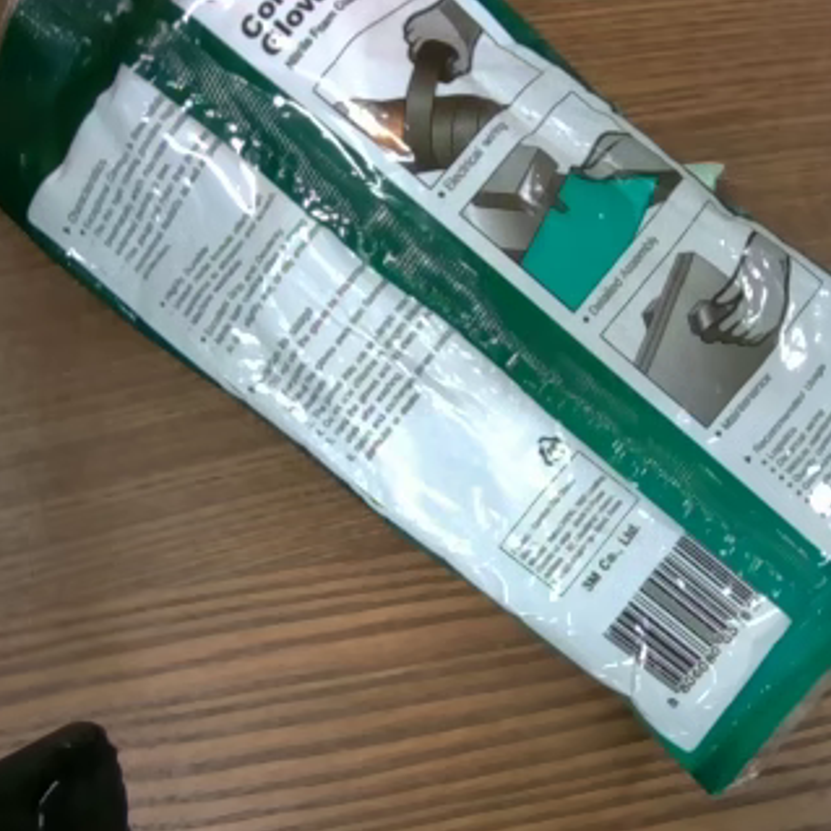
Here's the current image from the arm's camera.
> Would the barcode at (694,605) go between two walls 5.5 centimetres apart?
Yep.
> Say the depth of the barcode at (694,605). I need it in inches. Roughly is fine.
Approx. 9 inches.
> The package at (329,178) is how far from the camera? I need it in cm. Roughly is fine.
Approx. 21 centimetres.
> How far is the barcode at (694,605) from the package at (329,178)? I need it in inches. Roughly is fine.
Approx. 6 inches.
